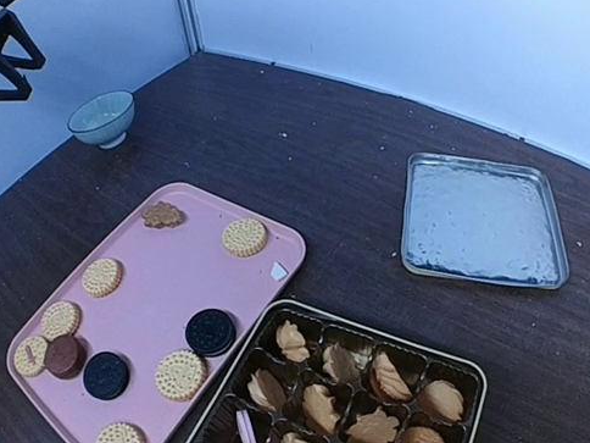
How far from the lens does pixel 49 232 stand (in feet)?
1.634

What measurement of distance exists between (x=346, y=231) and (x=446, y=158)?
17.7 centimetres

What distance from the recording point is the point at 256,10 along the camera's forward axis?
716mm

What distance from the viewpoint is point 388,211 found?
1.505 ft

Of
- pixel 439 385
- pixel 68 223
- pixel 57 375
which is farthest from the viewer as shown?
pixel 68 223

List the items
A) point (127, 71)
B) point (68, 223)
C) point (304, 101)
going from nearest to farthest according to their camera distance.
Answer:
point (68, 223)
point (304, 101)
point (127, 71)

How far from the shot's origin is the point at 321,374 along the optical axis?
0.308 metres

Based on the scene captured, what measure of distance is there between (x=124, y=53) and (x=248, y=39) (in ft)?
0.819

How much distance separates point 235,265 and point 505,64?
0.455 metres

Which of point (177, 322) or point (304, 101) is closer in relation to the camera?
point (177, 322)

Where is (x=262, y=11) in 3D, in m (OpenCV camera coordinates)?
(-0.066, -0.392, 0.708)

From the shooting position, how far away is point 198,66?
778mm

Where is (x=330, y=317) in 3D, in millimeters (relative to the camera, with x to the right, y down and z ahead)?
(28, 75, 314)

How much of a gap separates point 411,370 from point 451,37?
47.3 cm

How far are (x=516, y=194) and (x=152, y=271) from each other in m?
0.434

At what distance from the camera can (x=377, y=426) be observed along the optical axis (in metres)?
0.266

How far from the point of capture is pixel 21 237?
498 millimetres

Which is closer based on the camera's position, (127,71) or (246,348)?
(246,348)

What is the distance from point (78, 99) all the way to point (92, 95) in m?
0.031

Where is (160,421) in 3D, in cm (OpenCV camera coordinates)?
(-11.9, 16.9, 31.5)

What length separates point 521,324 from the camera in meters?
0.343

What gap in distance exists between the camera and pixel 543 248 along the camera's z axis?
39.8 cm

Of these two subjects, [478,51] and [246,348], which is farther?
[478,51]
